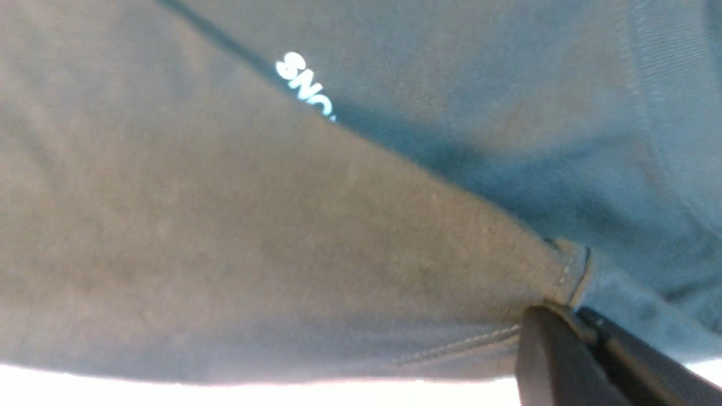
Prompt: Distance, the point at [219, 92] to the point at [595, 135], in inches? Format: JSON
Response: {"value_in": 4.9}

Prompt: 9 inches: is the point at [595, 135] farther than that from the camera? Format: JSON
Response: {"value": false}

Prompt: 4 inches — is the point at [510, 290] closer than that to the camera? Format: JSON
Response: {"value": false}

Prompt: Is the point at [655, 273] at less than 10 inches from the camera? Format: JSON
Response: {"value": true}

